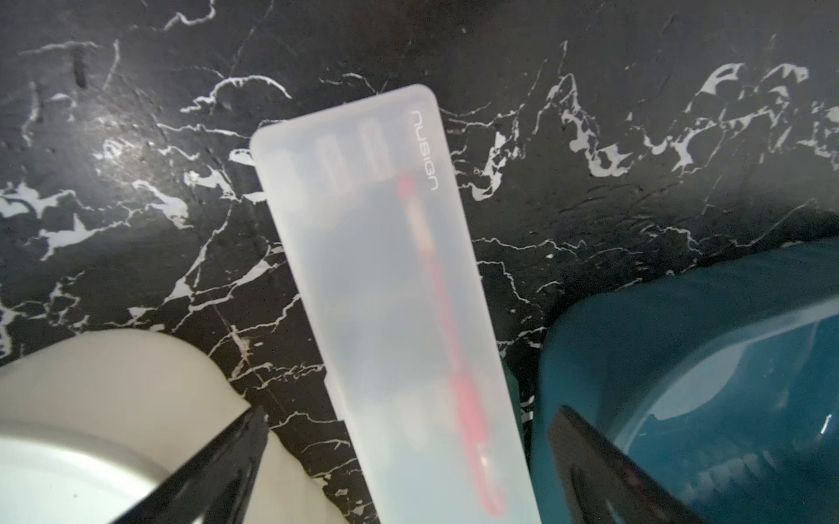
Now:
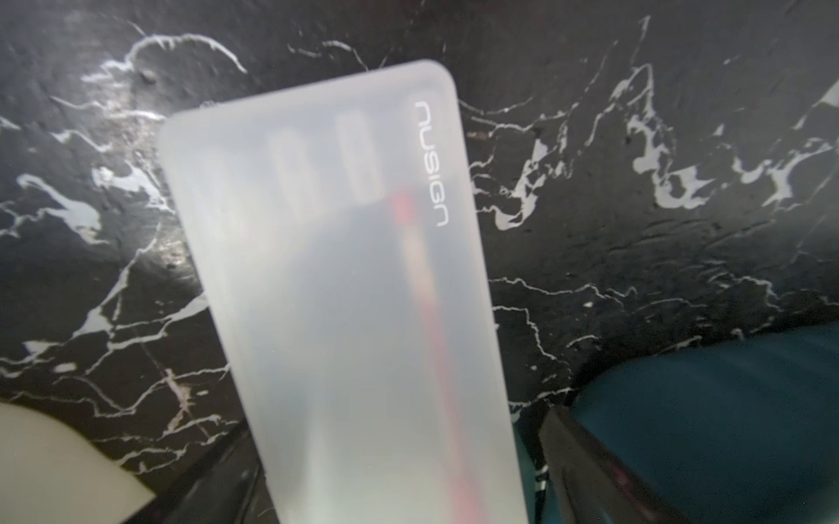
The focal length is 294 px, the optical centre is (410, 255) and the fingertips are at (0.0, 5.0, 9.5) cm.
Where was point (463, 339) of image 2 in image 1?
[455, 281]
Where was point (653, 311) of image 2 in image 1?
[600, 258]
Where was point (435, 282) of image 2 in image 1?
[432, 234]
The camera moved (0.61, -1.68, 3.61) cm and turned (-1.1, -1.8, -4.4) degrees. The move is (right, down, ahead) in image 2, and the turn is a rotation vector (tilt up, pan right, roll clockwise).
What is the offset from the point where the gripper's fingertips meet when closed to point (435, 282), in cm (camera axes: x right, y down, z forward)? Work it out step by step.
Same point in image 1: (432, 234)
Lens distortion: small
With the camera's turn undone = (432, 234) rotated by (1.1, 1.8, 4.4) degrees = (443, 230)
Shift in y = 230 - 282 = -52 px
Pixels from centre = 230 - 255 = -25 px
Depth = (focal length * move down - pixels from centre * move ahead) / shift = (294 * (-1.68) - (-25) * 3.61) / (-52) = (-493.92 - (-90.25)) / (-52) = -403.67 / (-52) = 7.8 cm
Right of the camera = (x - centre x) * depth / focal length = (435 - 410) * 7.8 / 294 = 0.7 cm
Down from the camera = (y - centre y) * depth / focal length = (282 - 255) * 7.8 / 294 = 0.7 cm
From the fingertips = (right, down, depth) - fingertips = (0.7, 0.7, 7.8) - (0.0, 5.0, 9.5) = (0.7, -4.3, -1.7) cm
Between the fingers? no
